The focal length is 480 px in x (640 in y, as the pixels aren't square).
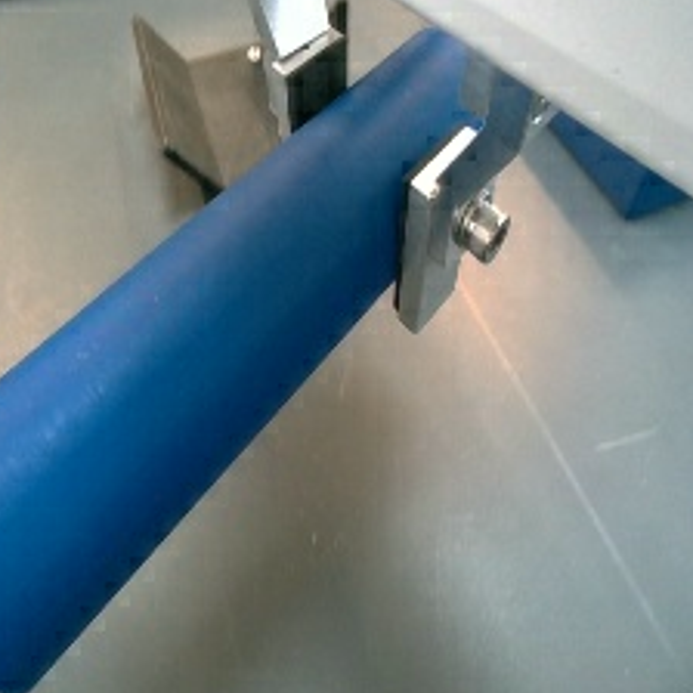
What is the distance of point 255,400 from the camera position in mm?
109

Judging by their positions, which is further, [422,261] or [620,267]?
[620,267]

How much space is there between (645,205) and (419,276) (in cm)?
21.2

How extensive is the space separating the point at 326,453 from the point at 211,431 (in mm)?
105

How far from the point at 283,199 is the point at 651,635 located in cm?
17.1

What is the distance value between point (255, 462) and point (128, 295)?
0.11 meters

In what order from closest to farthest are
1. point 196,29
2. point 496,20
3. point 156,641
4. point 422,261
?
point 496,20
point 422,261
point 156,641
point 196,29

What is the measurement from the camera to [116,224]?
271 mm

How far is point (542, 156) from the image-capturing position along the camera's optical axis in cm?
30.2

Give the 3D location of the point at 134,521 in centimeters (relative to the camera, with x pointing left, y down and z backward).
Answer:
(4.2, 2.6, -9.6)

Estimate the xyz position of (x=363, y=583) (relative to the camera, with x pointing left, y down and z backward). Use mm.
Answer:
(-6, 66, -180)

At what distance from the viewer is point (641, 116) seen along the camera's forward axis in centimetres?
6.0

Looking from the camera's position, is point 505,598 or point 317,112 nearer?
point 317,112

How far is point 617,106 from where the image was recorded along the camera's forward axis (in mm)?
62

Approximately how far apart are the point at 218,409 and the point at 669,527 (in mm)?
183

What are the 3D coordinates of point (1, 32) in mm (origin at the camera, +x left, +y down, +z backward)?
(276, -189, -377)

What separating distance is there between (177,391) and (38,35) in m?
0.40

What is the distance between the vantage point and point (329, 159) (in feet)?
0.39

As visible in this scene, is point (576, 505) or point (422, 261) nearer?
point (422, 261)

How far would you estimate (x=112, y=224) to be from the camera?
271mm

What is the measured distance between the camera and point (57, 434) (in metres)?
0.09

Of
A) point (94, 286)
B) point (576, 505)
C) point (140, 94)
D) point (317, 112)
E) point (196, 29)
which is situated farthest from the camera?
point (196, 29)

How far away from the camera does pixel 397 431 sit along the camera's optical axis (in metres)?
0.21
